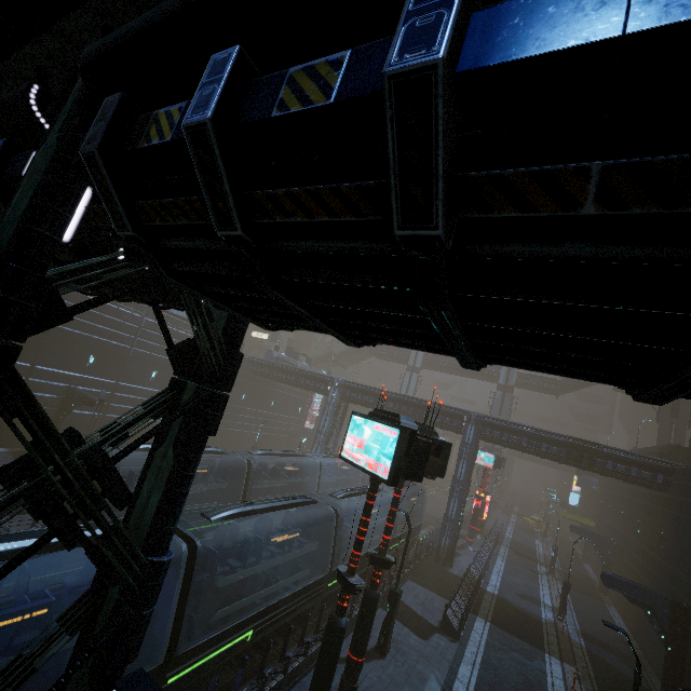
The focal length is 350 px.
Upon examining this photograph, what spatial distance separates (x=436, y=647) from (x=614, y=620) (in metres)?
20.3

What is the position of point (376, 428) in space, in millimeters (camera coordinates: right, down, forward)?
(877, 2355, 9852)

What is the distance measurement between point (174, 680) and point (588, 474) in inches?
1974

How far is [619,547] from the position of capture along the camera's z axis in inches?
1225

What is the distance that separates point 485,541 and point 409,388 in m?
26.1

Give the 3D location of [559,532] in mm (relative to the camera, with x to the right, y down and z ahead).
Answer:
(35881, 31362, 57844)

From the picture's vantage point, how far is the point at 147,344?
31.4 meters

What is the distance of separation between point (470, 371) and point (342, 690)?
48.2 metres

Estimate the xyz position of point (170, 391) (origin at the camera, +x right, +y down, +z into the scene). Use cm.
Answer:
(-275, 72, 541)

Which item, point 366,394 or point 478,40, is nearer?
point 478,40

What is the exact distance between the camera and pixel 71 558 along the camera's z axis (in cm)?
1294

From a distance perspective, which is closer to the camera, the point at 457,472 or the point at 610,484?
the point at 457,472

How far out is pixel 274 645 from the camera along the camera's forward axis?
13.3 meters

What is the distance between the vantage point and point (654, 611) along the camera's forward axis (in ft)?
58.3

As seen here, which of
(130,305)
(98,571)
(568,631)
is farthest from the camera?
(130,305)

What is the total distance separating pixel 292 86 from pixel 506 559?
41.8 m

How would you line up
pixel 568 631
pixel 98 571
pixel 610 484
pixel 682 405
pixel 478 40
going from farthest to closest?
pixel 610 484
pixel 682 405
pixel 568 631
pixel 98 571
pixel 478 40

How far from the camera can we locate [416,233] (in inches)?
65.2

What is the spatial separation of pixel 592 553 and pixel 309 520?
146ft

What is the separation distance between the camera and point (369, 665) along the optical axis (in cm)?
1373

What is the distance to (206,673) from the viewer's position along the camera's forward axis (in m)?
10.1

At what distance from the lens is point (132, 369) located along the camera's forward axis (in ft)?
101

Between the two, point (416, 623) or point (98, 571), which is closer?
point (98, 571)
